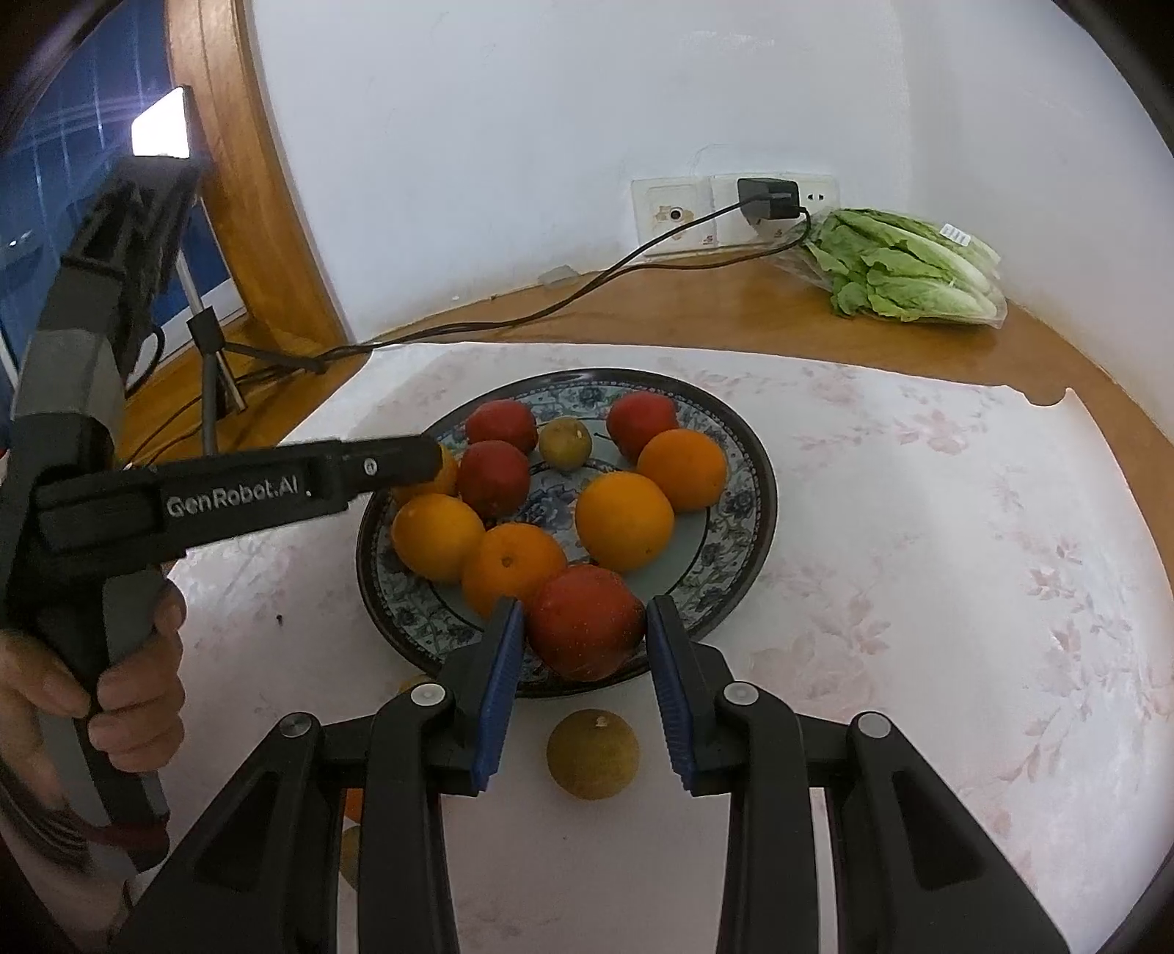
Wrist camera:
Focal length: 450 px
The bagged lettuce doesn't move. Which direction in the frame, up or down, does the plate at pixel 741,441 have to travel to reach it? up
In the frame, is the bagged lettuce to the right or to the left of the red fruit at pixel 587,621? right
Against the plate at pixel 741,441 as a reference, what is the depth of the bagged lettuce relative to the camera? Answer farther or closer. farther
Hey, the place where the red fruit at pixel 587,621 is: how would the plate at pixel 741,441 have to move to get there, in the camera's left/right, up/down and forward/back? I need it in centimetres. Count right and down and forward as positive. (-6.5, 5.4, -7.3)
Would the gripper, opening to 6cm, be too small for the red fruit at pixel 587,621? Return a boolean. False
